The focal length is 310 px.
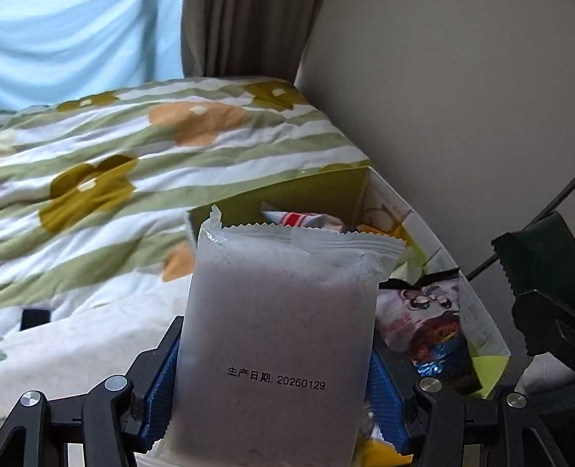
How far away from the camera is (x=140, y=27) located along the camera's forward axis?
972mm

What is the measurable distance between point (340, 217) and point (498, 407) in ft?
1.29

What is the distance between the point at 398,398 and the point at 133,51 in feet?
4.71

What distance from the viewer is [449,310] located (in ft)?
0.77

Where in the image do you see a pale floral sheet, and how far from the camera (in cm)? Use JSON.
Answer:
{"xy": [83, 355], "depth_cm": 30.5}

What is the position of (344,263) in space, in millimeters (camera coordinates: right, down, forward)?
(19, 10, 104)

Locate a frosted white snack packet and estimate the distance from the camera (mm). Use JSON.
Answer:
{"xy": [280, 360], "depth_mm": 91}

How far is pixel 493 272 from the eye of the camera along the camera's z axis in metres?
0.76

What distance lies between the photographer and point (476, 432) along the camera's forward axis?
0.06m

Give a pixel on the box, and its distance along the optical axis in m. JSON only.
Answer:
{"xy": [485, 335], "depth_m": 0.294}

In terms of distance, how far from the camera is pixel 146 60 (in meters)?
1.11

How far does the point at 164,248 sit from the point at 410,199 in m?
0.80

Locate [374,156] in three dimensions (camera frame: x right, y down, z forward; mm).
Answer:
(331, -294, 1134)

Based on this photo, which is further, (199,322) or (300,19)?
(300,19)

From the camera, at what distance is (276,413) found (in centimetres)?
8.6

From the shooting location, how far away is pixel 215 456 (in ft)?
0.26

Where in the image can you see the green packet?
(538,258)

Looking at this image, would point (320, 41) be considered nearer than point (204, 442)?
No

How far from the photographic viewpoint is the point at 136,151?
2.613 feet

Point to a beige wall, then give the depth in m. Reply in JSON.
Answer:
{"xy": [478, 61], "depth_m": 0.643}

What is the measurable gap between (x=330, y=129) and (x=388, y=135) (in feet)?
0.69

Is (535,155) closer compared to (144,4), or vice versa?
(535,155)
